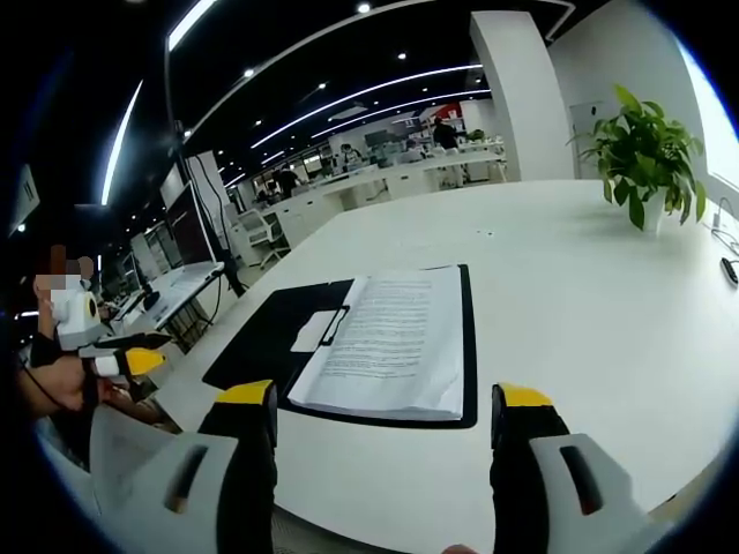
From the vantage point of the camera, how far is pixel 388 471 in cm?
18.1

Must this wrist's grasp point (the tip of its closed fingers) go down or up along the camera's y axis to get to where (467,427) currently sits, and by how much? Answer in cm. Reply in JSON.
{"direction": "down", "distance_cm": 8.1}

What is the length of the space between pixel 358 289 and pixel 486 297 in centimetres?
24.1

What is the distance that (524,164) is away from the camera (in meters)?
2.103

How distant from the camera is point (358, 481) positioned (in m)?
0.176

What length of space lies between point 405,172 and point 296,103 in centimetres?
364.1

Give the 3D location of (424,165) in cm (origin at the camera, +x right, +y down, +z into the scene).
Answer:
(50.0, -128.6, 244.2)

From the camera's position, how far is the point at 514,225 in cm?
54.4

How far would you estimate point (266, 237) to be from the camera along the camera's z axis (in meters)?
3.065

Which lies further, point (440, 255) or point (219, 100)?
point (219, 100)

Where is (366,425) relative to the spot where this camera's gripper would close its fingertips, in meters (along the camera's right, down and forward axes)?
(-0.018, 0.095, 0.109)

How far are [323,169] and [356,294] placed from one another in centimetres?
595.8

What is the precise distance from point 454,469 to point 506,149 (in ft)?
10.543

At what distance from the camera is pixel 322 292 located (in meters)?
0.532

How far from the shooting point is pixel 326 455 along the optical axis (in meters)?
0.209

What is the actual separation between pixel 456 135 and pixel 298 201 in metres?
3.304

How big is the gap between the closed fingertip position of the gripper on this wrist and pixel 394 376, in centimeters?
15.3

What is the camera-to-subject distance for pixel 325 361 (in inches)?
12.96

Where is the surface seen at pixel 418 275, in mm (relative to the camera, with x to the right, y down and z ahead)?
(75, -13, 455)

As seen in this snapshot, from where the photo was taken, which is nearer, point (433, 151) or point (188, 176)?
point (188, 176)

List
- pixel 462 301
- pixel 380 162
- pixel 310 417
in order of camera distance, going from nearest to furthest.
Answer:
1. pixel 310 417
2. pixel 462 301
3. pixel 380 162

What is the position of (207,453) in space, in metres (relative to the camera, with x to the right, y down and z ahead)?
(-0.073, 0.073, 0.064)

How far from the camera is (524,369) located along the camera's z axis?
22.8 cm

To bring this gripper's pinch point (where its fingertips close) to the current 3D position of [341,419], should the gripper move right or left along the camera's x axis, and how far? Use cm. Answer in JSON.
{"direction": "left", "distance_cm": 4.8}

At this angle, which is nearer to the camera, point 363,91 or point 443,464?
point 443,464

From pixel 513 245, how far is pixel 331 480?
20.50 inches

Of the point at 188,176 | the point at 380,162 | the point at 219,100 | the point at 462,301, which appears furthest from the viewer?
the point at 380,162
